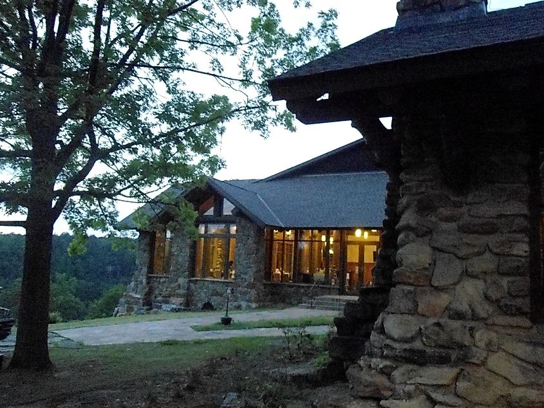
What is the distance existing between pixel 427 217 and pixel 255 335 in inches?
296

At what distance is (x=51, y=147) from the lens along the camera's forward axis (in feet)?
23.5

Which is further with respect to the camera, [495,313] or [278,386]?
[278,386]

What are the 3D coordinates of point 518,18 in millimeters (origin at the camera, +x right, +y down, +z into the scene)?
(2109, -1589, 4285)

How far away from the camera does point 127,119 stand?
6.77 m

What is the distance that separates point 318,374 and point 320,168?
18059 mm

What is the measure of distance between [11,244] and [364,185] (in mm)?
28134

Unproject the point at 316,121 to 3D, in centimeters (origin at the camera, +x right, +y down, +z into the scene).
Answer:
(39, -74, 445)

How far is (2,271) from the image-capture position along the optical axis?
35.6m

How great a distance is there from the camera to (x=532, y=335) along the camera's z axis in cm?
346

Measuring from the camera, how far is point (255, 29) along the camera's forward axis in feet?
28.1

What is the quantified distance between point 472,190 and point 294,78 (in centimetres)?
161

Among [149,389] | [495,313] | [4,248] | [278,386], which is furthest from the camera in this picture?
[4,248]

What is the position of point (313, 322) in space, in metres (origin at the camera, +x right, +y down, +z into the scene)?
(1.06, 3.00, 12.65)

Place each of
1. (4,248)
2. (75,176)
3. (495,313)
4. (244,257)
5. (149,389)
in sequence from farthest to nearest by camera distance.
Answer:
(4,248) > (244,257) > (75,176) > (149,389) > (495,313)

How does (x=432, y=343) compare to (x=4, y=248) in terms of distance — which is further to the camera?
(x=4, y=248)

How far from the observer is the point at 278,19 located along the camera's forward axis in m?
8.84

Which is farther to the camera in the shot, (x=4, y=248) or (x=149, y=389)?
(x=4, y=248)

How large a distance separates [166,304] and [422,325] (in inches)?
736

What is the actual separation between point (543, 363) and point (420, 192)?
1.50m

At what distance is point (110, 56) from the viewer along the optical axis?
268 inches

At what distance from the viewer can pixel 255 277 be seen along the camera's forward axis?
19.4 meters

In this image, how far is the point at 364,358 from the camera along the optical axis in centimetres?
392
